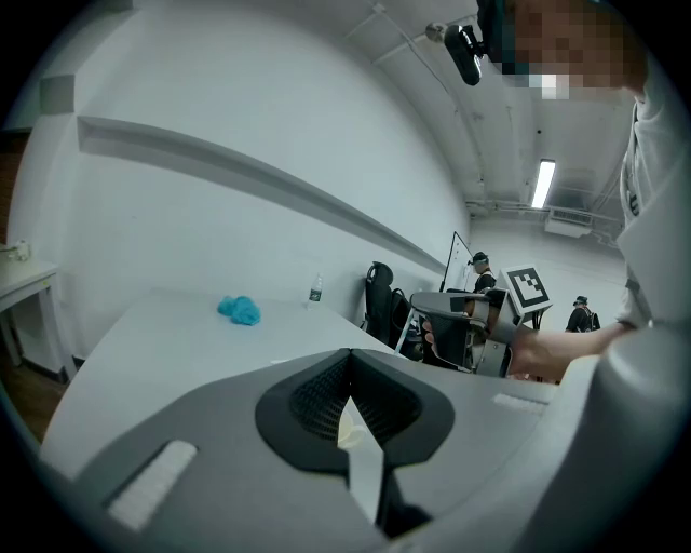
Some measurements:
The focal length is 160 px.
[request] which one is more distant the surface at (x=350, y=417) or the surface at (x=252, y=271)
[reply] the surface at (x=252, y=271)
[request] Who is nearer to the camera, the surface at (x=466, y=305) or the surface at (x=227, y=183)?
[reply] the surface at (x=466, y=305)
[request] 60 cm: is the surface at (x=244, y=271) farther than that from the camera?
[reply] yep
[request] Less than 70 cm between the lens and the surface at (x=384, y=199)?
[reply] nope
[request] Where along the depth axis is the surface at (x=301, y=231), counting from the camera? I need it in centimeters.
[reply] 110 cm
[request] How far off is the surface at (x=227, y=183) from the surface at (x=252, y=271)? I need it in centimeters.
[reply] 55 cm
